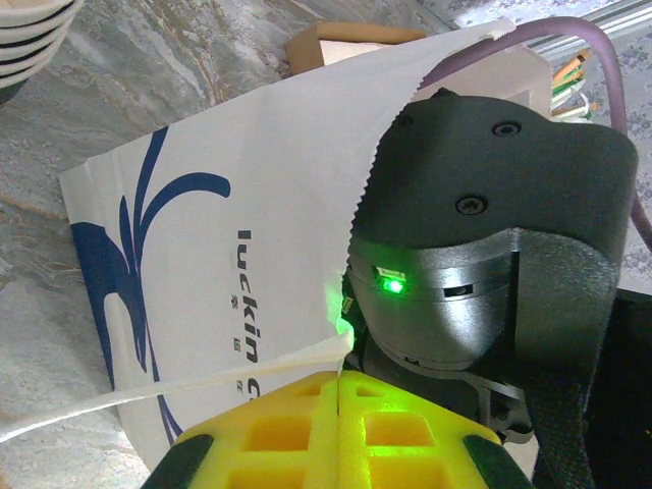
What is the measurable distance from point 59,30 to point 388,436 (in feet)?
0.711

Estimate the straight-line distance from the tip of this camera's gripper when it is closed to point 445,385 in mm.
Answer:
50

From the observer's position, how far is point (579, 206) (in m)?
0.074

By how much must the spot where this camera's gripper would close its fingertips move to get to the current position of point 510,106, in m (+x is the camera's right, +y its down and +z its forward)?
(0.044, -0.070, 0.007)

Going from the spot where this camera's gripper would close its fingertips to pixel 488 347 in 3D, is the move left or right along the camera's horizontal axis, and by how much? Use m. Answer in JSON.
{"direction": "right", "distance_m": 0.038}

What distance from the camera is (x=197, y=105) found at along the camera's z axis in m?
0.378

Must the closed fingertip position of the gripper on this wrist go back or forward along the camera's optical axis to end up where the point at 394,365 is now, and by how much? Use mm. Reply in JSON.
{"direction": "forward", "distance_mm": 45}

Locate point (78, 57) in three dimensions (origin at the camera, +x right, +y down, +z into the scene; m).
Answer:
(-0.199, -0.148, 0.312)

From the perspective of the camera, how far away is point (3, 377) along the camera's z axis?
0.895 ft

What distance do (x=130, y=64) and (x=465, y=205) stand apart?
35.6 cm

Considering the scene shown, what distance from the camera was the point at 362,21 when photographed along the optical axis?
546mm

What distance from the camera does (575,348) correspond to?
8.8 cm

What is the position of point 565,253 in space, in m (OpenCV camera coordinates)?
(0.042, 0.001, 0.071)

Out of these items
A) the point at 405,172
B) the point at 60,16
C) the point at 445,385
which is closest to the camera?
the point at 405,172

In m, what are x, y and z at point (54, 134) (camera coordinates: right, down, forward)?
(-0.209, -0.083, 0.299)

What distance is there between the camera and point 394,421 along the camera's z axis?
0.070 meters

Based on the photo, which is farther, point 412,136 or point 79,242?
point 79,242

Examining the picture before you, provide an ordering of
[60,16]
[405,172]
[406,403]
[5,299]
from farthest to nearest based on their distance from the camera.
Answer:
1. [5,299]
2. [60,16]
3. [405,172]
4. [406,403]

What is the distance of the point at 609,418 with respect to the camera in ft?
0.367

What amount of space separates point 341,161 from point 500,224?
39 mm

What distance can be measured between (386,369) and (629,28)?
83.2cm

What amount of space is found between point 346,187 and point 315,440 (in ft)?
0.176

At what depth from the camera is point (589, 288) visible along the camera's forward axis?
0.075 meters

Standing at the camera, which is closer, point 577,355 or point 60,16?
point 577,355

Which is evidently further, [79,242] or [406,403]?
[79,242]

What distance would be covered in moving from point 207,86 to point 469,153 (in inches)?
14.01

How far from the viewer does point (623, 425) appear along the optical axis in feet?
0.360
